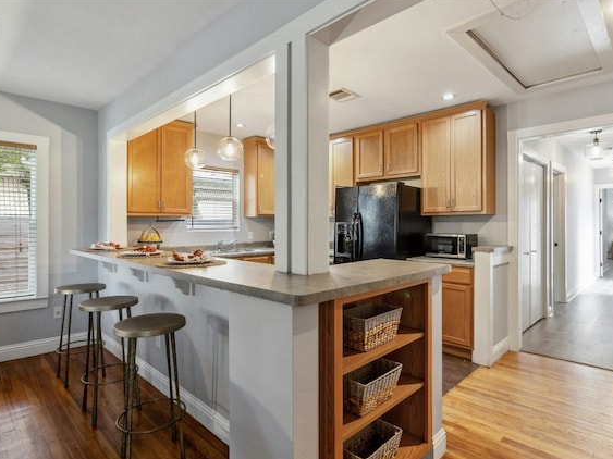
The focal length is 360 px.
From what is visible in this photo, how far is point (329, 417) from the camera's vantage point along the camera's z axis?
1.37 meters

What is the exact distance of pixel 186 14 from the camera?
218 cm

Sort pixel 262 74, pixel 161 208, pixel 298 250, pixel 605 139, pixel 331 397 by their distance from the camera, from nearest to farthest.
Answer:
pixel 331 397 → pixel 298 250 → pixel 262 74 → pixel 161 208 → pixel 605 139

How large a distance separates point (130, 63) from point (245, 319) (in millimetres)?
2396

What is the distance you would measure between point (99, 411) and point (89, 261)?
6.53ft

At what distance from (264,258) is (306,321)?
10.6ft

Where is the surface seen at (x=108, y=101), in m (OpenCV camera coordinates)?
(-2.00, -1.29, 3.66)

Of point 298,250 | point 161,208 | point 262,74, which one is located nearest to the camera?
point 298,250

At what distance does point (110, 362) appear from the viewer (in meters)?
3.28

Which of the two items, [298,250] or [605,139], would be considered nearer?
[298,250]

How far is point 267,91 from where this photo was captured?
3323mm

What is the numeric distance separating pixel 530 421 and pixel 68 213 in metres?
4.42

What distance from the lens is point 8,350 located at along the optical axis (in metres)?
3.42

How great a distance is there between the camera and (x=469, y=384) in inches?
110

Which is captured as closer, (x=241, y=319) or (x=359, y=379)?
(x=241, y=319)

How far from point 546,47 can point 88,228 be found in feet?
14.6

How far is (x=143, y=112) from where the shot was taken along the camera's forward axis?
3.00 meters

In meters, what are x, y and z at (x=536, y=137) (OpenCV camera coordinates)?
(2.23, -0.89, 3.41)

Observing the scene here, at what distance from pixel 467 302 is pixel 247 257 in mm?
2458

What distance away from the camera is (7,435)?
2165 mm

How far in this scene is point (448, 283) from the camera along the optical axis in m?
3.43

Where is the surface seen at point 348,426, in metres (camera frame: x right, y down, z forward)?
(0.18, 0.81, 1.46)

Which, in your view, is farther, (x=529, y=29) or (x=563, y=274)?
(x=563, y=274)
